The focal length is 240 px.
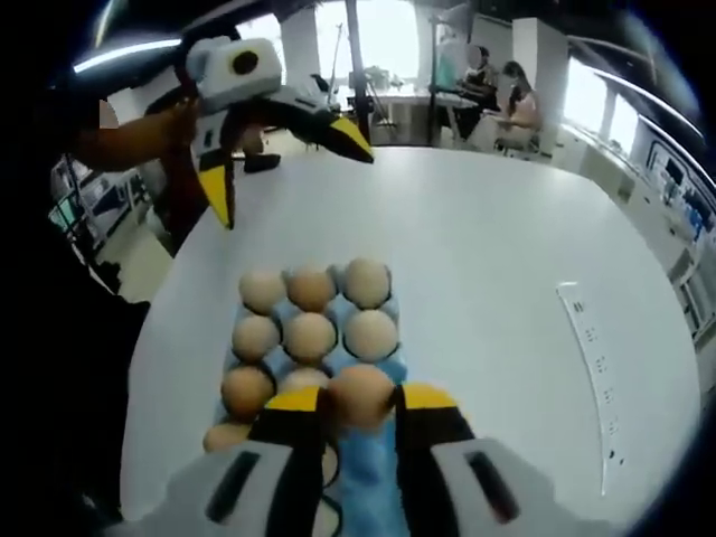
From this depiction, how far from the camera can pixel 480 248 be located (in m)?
0.275

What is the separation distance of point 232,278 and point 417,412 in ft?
0.884

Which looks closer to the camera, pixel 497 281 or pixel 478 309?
pixel 478 309

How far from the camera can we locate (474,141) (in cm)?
156.2

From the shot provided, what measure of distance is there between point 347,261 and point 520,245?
0.244 metres

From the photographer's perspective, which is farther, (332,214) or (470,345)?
(332,214)

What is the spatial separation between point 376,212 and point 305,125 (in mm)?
185

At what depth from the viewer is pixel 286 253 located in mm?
289

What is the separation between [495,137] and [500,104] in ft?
1.638

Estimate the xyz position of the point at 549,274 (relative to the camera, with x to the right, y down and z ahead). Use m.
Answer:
(0.252, -0.002, 0.240)

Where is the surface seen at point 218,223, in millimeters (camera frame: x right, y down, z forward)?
(-254, -94, 358)

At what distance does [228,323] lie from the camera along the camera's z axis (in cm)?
22.3

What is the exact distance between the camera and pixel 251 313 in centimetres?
19.5

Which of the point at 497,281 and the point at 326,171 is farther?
the point at 326,171

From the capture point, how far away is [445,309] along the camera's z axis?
0.725 ft

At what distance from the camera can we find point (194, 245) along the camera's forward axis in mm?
325

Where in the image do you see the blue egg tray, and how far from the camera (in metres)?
(369,476), 0.113 metres

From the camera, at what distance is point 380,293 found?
0.643 feet
